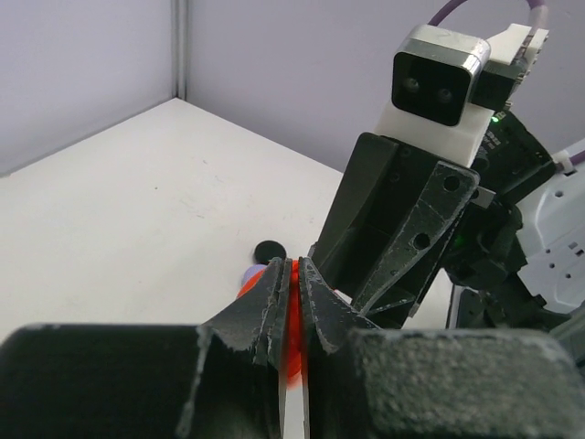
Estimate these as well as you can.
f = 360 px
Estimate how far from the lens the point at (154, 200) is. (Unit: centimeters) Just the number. 58.5
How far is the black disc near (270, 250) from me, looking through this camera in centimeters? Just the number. 54.0
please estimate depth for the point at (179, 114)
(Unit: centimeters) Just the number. 78.9
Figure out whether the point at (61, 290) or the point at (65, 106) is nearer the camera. point at (61, 290)
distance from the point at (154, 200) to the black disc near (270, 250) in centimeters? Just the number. 21.3
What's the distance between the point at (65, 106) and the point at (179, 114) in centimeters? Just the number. 22.9
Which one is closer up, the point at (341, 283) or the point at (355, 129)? point at (341, 283)
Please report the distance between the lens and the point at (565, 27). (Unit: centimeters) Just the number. 51.5
